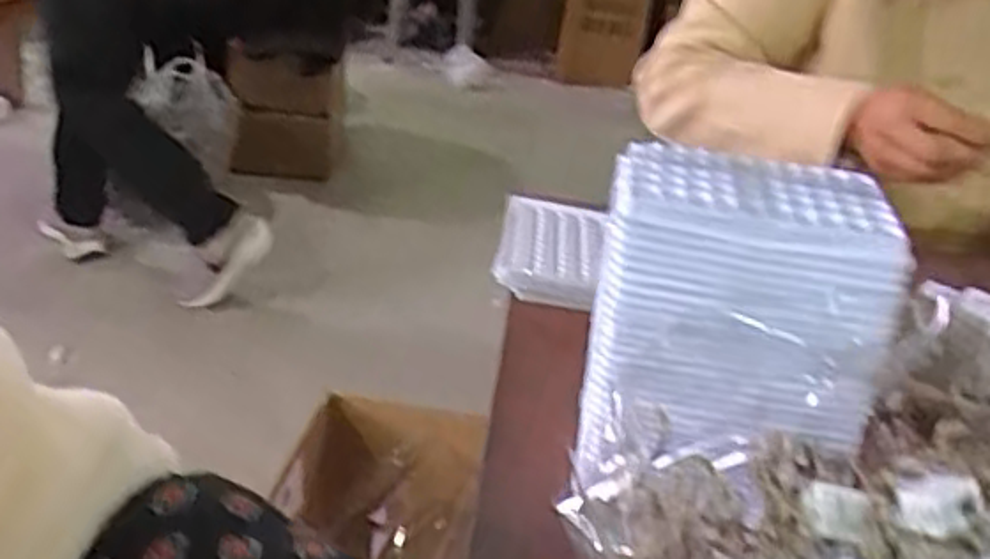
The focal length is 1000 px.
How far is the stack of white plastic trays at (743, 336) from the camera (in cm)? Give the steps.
Endpoints: (718, 153), (718, 459)
True size ~ 14.7 cm
Apparent size = 459 - 153 = 306 px
Depth = focal length * true size / apparent size = 1000 * 14.7 / 306 = 48.0 cm
